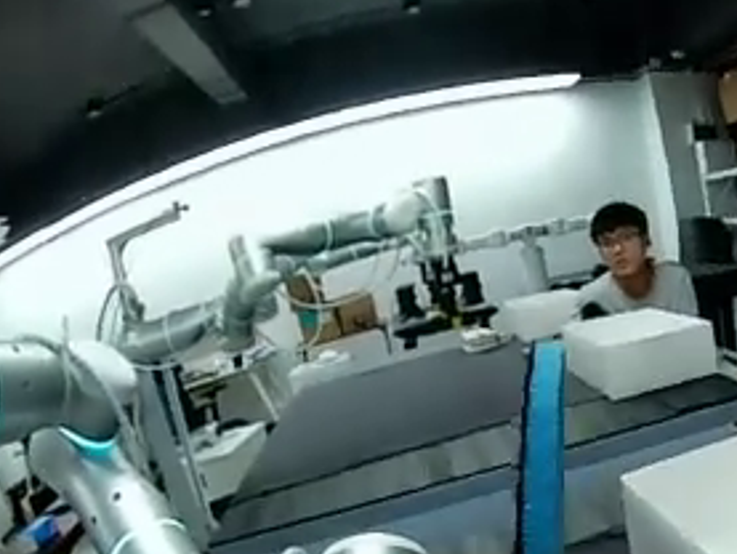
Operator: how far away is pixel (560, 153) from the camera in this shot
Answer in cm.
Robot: 454.1 cm.
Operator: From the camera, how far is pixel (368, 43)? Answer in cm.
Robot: 463.1 cm.
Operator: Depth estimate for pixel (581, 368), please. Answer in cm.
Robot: 146.2 cm.
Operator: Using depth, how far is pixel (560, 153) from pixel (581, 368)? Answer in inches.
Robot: 137.7 in.
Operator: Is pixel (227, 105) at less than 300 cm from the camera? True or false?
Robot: False.
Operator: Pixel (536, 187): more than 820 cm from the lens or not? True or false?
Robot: False.
